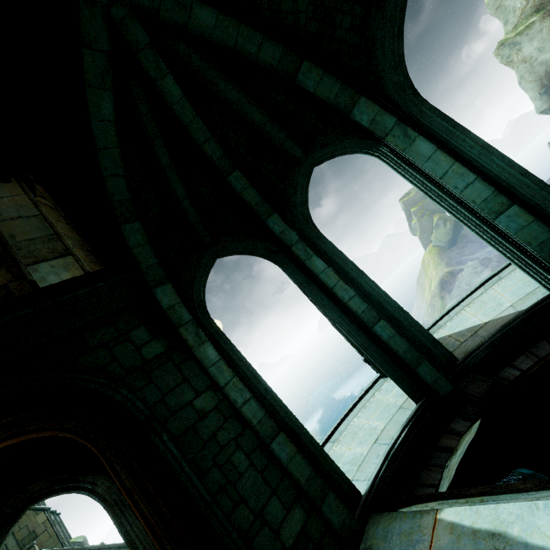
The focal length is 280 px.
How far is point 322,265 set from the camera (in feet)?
21.4

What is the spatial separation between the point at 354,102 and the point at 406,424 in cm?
669

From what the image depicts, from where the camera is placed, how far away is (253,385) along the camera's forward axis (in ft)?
17.9

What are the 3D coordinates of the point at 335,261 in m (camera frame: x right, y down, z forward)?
(1.49, -0.33, 6.75)

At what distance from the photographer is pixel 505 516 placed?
298cm

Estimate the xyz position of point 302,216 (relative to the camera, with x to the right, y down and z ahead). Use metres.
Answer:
(0.72, -1.52, 7.10)

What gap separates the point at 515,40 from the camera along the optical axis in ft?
113

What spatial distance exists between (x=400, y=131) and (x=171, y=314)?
5.73 meters

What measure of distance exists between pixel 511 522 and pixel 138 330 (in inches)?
221

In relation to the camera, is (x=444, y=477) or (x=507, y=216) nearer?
(x=444, y=477)

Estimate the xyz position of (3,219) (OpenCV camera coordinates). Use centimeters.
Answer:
(-463, -94, 468)

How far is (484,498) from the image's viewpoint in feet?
11.6

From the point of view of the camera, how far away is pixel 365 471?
18.5ft

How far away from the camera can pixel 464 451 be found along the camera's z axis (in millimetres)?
4711

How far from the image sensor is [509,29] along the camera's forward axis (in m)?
35.0

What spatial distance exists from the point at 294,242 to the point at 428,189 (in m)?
3.13

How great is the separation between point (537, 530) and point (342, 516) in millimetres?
2699

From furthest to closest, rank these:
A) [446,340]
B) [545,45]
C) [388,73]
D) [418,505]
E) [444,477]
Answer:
1. [545,45]
2. [446,340]
3. [388,73]
4. [444,477]
5. [418,505]

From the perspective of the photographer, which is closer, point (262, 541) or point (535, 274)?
point (262, 541)

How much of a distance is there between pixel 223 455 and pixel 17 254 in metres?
4.57

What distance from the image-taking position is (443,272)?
53438 mm

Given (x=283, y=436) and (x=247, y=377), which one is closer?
(x=283, y=436)

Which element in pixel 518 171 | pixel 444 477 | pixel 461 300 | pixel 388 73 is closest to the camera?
pixel 444 477
